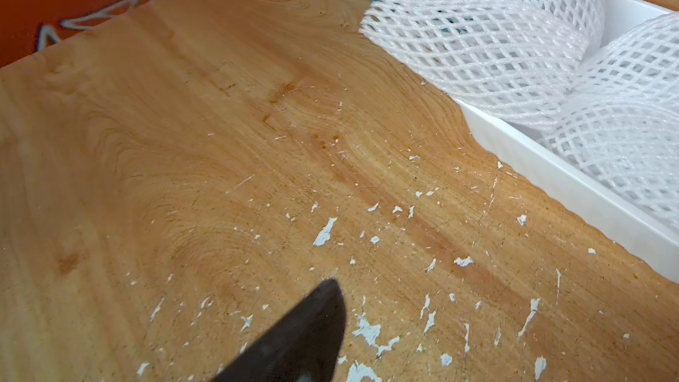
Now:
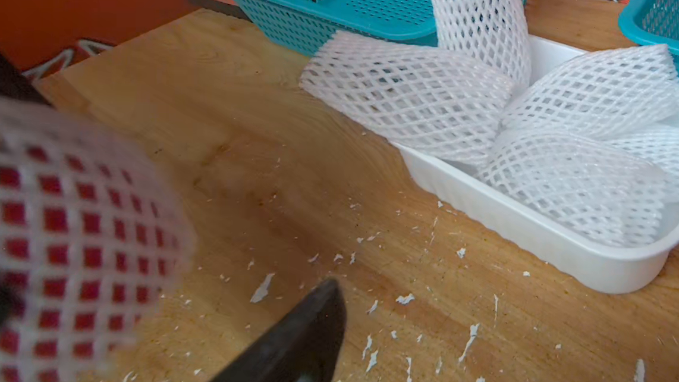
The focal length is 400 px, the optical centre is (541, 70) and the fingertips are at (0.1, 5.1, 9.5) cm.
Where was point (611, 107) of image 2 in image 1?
out of view
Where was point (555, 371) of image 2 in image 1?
[623, 363]
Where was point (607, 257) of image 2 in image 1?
out of view
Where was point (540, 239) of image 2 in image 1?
[610, 218]
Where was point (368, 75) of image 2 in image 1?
[431, 24]
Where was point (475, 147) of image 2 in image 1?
[544, 111]
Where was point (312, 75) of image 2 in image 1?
[373, 21]
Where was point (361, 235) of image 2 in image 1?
[420, 189]
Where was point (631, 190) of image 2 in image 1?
out of view
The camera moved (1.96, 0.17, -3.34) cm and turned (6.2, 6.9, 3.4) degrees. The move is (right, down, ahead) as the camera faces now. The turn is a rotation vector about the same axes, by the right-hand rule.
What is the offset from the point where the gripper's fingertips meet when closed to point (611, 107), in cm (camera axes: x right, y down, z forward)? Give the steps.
In image 1: out of view, so can't triangulate
Depth: about 29.4 cm
Right of the camera: about 5.1 cm
Down from the camera: about 2.5 cm
Offset = (right, down, depth) - fingertips = (5.1, 2.5, 29.4) - (0.1, 5.1, 9.5) = (5.0, -2.6, 19.9) cm
Between the fingers? no
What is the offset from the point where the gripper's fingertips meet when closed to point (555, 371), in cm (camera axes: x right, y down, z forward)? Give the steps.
In image 1: (623, 363)
Lens distortion: small
Corrected for the turn = (623, 363) rotated by (-6.2, -6.9, -3.4) degrees = (599, 424)
Parallax in y = 424 - 371 = 53 px
Pixels from centre = 424 - 70 = 354 px
Depth = (focal length * move down - pixels from centre * move ahead) / parallax = (400 * 0.17 - 354 * (-3.34)) / 53 = (68 - (-1182.36)) / 53 = 1250.36 / 53 = 23.6 cm
Right of the camera: about 0.8 cm
Down from the camera: about 16.6 cm
Offset = (right, down, depth) - fingertips = (0.8, 16.6, 23.6) - (0.1, 5.1, 9.5) = (0.7, 11.5, 14.1) cm
Between the fingers? no
